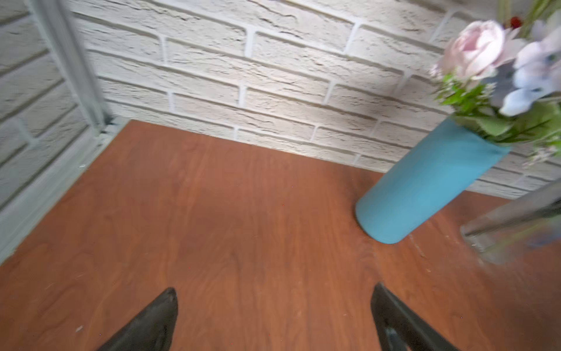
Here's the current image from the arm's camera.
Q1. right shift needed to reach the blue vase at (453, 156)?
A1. yep

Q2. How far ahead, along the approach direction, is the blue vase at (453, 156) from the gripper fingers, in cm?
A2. 18.1 centimetres

